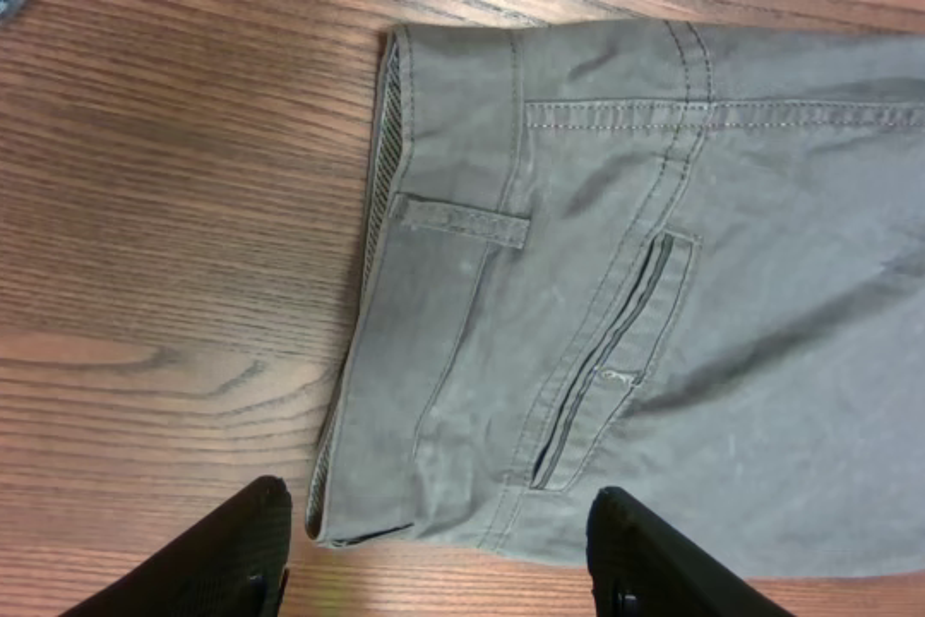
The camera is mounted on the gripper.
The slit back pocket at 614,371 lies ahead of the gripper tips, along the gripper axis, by 15.1 cm.
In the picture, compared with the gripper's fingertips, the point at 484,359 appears higher.
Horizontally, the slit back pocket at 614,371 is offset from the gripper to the right.
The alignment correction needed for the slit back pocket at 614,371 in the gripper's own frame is 8.0 cm to the right and 6.8 cm down.
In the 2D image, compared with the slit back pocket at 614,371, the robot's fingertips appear lower.
